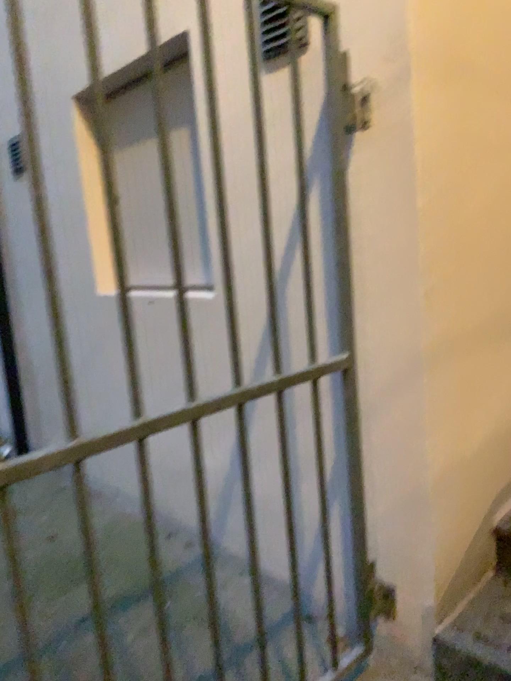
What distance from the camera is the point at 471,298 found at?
1.50 metres

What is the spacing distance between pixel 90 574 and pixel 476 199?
146 cm

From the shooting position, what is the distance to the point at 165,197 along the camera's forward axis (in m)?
1.16

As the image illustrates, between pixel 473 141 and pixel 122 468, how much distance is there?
193 centimetres

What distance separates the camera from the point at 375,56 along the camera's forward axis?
1.35 metres

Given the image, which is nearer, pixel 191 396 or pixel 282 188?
pixel 282 188

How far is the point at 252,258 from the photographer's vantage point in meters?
1.83

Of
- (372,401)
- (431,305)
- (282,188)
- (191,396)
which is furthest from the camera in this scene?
(191,396)

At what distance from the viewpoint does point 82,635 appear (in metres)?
1.77

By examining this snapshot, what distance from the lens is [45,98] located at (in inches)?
99.9

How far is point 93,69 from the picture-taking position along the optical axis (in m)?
2.37

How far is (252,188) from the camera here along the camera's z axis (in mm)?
1747

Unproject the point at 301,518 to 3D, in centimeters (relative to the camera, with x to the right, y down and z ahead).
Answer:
(14, 58, 178)

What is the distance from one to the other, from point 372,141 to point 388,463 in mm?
838

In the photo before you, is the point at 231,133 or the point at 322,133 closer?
the point at 322,133

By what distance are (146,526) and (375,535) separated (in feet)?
2.51

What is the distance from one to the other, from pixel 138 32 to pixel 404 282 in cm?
144

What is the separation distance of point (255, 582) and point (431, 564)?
54cm

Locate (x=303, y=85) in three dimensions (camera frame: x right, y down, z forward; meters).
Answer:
(0.13, -0.64, 1.47)

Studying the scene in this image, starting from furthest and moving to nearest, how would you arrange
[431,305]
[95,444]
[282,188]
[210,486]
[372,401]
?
1. [210,486]
2. [282,188]
3. [372,401]
4. [431,305]
5. [95,444]

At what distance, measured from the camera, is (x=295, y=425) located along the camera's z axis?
176 centimetres

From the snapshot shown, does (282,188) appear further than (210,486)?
No

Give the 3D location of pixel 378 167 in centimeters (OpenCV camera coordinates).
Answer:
(30, -41, 140)
